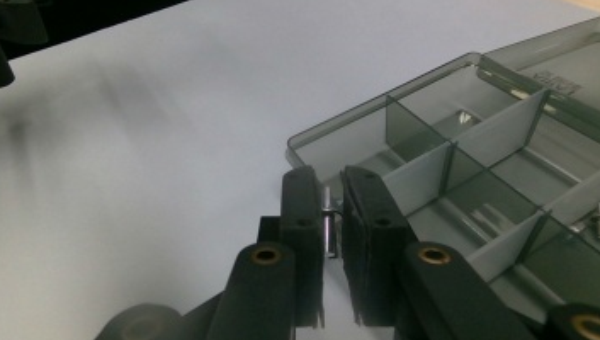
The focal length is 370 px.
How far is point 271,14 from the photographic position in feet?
1.277

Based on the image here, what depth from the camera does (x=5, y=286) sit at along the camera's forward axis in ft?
0.679

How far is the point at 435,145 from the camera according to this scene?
0.187 metres

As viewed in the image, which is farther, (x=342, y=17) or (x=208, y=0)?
(x=208, y=0)

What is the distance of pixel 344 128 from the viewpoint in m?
0.205

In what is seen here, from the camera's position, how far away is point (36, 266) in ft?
0.701

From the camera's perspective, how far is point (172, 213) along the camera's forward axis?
0.224m

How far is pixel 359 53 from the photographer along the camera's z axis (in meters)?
0.313

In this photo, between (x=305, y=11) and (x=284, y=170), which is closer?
(x=284, y=170)

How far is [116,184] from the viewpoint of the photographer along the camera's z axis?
250mm

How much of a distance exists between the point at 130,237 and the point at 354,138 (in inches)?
5.68

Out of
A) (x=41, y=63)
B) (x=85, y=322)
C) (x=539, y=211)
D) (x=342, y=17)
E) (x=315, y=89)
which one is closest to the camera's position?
(x=539, y=211)

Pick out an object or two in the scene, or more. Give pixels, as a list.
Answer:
- small silver screw [328,225]

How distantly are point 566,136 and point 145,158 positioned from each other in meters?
0.264

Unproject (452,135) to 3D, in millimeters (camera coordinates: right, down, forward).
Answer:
(97, -22, 235)

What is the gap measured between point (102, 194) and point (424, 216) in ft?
0.670

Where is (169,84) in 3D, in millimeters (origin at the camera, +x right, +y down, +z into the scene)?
(-116, -76, 327)

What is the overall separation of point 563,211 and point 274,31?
29.2 centimetres
